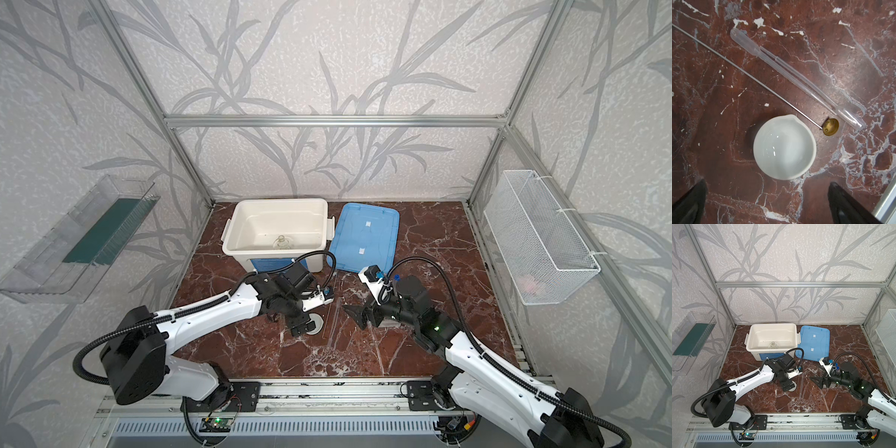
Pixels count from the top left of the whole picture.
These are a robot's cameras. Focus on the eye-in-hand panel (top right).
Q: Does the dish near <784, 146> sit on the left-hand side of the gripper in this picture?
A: no
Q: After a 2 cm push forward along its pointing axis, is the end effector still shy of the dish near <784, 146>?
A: yes
